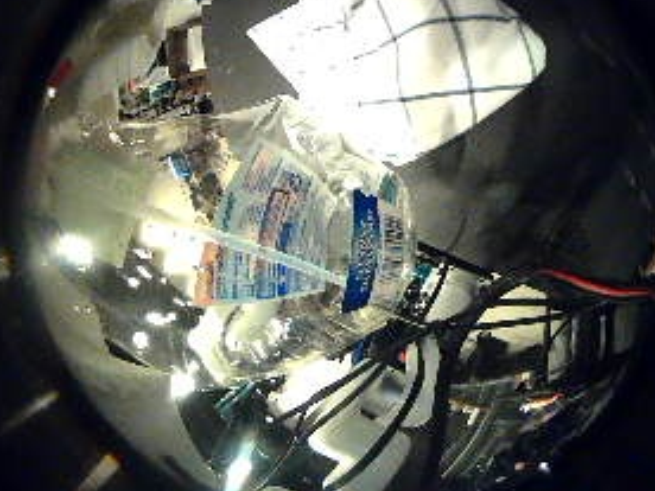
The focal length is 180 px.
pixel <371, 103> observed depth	13 cm
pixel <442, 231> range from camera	22 cm
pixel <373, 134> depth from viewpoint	16 cm
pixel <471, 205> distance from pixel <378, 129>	14 cm
